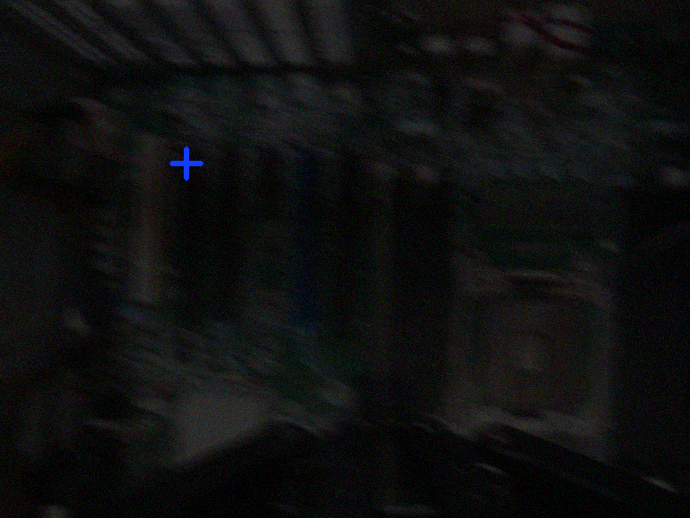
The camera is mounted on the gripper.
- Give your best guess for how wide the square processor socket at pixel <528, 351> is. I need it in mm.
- about 48 millimetres
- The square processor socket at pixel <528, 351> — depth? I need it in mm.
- about 216 millimetres
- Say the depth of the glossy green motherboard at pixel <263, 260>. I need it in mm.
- about 227 millimetres
